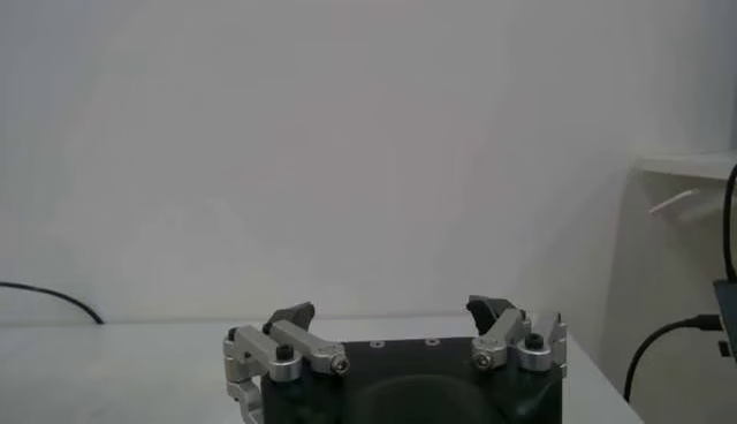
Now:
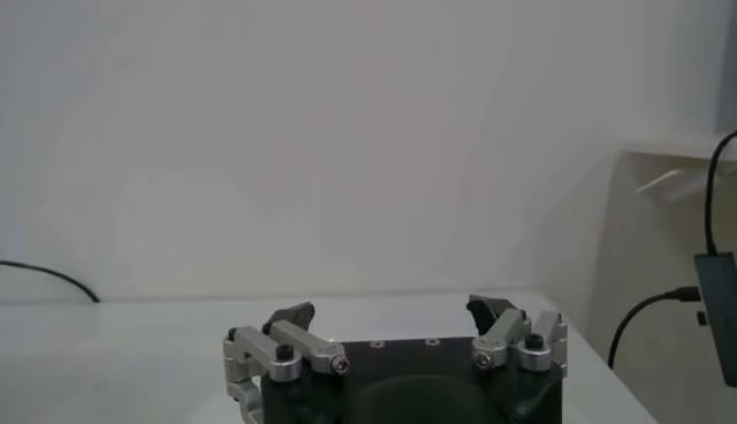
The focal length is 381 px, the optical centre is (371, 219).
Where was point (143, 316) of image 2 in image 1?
[144, 339]
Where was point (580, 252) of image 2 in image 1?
[592, 275]
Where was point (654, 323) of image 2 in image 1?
[673, 351]
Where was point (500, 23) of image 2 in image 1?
[504, 44]
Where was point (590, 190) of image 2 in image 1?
[600, 211]
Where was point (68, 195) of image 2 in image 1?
[74, 216]
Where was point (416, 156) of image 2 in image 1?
[420, 177]
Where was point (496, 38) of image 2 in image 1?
[500, 58]
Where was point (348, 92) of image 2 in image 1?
[351, 114]
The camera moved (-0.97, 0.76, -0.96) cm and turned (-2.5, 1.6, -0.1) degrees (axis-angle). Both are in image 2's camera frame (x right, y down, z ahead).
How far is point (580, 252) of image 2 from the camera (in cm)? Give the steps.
Same point in image 1: (592, 275)
Lens distortion: small
With the camera's turn undone = (592, 275) rotated by (2.5, -1.6, 0.1) degrees = (577, 258)
Parallax in y = 258 - 252 = 6 px, too small to triangulate
Depth: about 57.3 cm
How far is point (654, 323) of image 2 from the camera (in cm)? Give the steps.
Same point in image 1: (673, 351)
Lens distortion: small
With the camera's turn undone = (673, 351) rotated by (2.5, -1.6, 0.1) degrees = (652, 331)
Parallax in y = 331 - 323 = 8 px, too small to triangulate
Depth: about 49.8 cm
